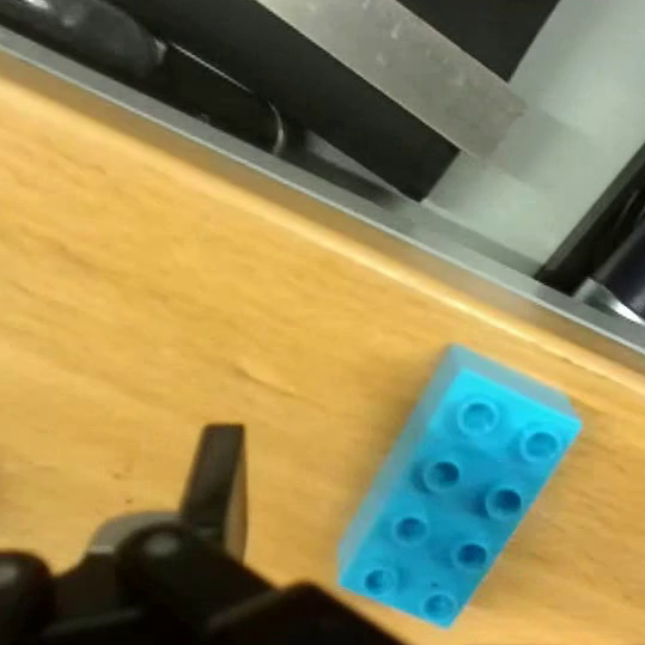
> How far are the flat metal strip @ (x=403, y=58) and the small light-blue block @ (x=460, y=492) from each other?
(A) 0.104m
(B) 0.169m
(B) 0.169m
> Tell me how wide the small light-blue block is.
(A) 0.021m
(B) 0.071m
(C) 0.038m
(D) 0.011m
(C) 0.038m
> Work out how long the small light-blue block is.
(A) 0.043m
(B) 0.073m
(C) 0.208m
(D) 0.123m
(B) 0.073m
> Which is closer to the camera if you compare the workbench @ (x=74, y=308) and the flat metal strip?
(A) the flat metal strip
(B) the workbench
(B) the workbench
